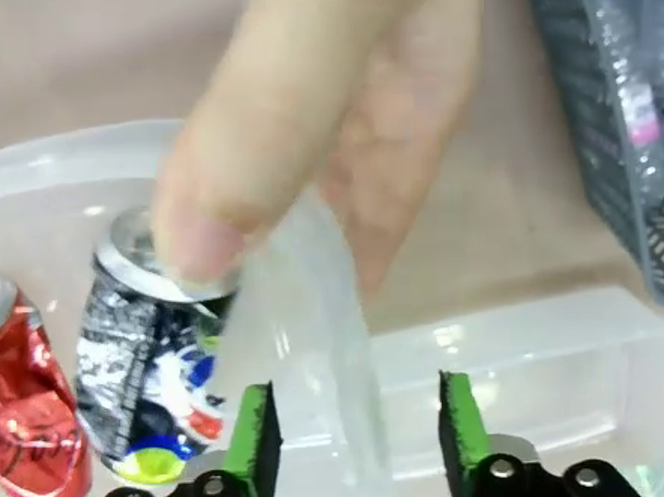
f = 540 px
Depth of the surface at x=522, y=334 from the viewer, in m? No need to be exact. 0.37
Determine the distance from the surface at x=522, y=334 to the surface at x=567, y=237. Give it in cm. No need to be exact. 8
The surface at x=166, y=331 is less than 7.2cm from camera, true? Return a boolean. false
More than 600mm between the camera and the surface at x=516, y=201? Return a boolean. false
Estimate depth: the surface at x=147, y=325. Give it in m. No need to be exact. 0.18
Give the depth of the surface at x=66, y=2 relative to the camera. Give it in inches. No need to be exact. 14
